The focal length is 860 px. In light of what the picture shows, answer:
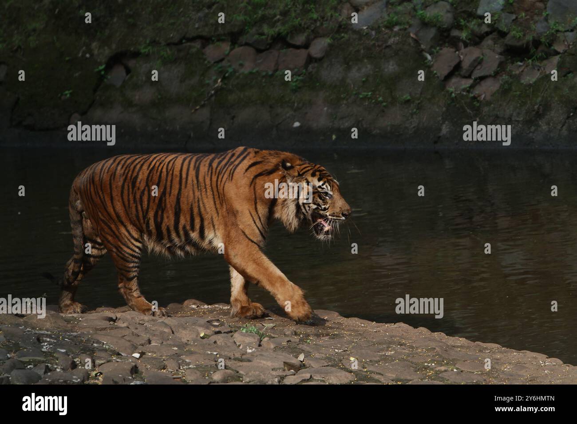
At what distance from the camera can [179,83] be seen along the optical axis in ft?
67.2

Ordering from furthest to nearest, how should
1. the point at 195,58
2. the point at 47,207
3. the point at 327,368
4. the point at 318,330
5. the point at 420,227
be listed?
the point at 195,58 → the point at 47,207 → the point at 420,227 → the point at 318,330 → the point at 327,368

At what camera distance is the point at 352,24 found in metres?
19.6

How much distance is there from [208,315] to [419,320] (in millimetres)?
1847

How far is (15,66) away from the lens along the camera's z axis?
893 inches

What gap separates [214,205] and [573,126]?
1155cm

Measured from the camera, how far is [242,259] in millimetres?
6516

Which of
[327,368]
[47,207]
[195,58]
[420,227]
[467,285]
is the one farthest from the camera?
[195,58]

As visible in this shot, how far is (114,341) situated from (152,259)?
4819 millimetres

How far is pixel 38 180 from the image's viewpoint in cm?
1634

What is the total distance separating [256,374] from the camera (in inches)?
198

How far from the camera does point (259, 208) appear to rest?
261 inches

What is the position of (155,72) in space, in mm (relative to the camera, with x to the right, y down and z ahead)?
(-3206, -3356, 20750)

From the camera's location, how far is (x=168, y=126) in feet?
65.7

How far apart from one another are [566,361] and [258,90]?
555 inches

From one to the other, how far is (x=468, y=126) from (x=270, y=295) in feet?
33.2

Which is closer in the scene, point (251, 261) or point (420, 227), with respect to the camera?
point (251, 261)

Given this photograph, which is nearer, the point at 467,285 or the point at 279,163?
the point at 279,163

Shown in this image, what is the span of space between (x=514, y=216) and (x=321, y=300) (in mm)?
4302

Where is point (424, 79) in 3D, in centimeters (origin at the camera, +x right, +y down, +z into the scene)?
(287, -281, 1819)

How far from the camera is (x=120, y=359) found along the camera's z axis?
5.14 metres

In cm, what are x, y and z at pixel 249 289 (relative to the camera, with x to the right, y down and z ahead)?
(-39, 78, 862)

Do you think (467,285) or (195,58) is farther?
(195,58)
